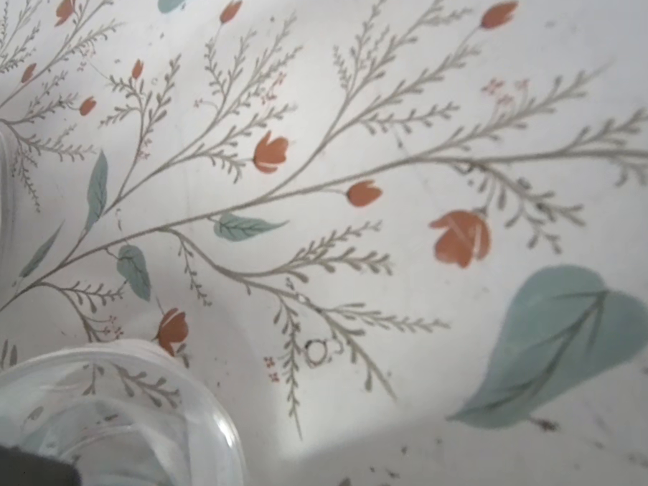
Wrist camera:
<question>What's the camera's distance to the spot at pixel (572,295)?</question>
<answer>94 mm.</answer>
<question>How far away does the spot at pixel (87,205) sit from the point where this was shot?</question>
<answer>166 mm.</answer>
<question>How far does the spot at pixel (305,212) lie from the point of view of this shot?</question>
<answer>124 mm.</answer>
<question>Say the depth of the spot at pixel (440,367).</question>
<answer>98 mm.</answer>
